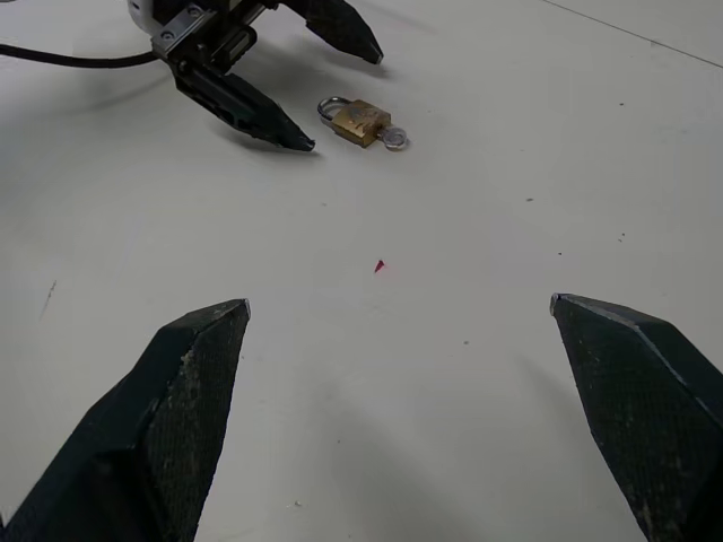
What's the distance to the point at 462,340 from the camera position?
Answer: around 16.6 cm
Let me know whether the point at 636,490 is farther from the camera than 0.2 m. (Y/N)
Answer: N
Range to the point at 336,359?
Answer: around 16.7 cm
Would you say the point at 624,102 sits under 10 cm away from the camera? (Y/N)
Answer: N
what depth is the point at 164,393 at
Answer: around 6.2 cm
